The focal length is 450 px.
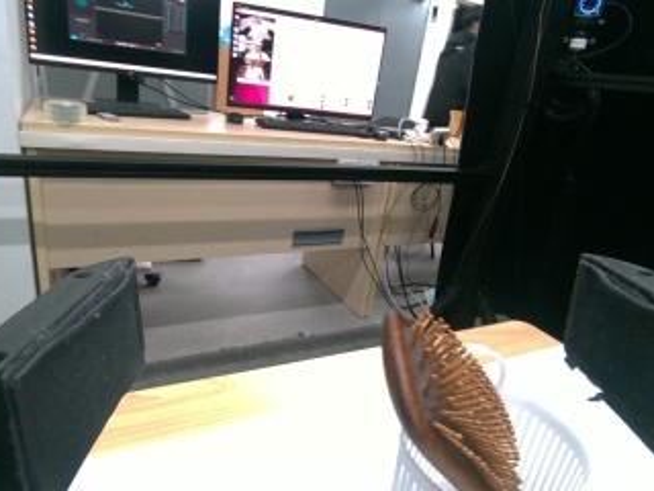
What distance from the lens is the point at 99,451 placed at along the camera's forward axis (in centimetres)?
37.2

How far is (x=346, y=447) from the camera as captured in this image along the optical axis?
15.97 inches

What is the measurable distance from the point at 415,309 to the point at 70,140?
4.847 ft

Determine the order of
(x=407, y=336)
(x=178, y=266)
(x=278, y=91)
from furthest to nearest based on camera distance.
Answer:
(x=178, y=266) → (x=278, y=91) → (x=407, y=336)

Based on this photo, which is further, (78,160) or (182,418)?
(78,160)

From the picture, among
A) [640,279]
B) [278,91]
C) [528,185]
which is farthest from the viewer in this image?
[278,91]

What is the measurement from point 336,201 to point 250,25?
695mm

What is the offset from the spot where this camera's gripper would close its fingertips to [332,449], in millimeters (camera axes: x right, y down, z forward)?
(0, 176, 286)

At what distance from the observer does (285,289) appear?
6.625 ft

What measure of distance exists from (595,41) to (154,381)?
5.438 feet

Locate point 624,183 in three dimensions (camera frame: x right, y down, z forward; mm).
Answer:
(854, -180, 1308)

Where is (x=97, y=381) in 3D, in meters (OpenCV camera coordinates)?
(-0.038, 0.023, 0.072)

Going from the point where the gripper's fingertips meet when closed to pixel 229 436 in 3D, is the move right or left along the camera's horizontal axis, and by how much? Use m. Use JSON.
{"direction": "left", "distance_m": 0.092}

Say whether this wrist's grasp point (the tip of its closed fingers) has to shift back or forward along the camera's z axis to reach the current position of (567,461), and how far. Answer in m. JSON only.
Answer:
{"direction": "forward", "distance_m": 0.210}

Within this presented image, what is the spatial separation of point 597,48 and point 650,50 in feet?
0.474

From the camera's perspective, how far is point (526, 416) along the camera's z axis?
35.8 centimetres

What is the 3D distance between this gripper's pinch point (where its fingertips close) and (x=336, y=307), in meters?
1.850

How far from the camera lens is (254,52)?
1.603m

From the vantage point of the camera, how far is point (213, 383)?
1.580ft

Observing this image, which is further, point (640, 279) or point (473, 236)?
point (473, 236)

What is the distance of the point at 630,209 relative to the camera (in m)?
1.300

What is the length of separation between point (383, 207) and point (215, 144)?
70.1 centimetres

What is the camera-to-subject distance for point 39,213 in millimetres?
1183

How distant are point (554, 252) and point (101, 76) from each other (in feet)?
5.940

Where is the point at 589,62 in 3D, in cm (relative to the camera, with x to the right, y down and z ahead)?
(77.2, -54.0, 133.4)

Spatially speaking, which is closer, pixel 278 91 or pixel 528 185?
pixel 528 185

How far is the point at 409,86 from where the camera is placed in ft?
16.112
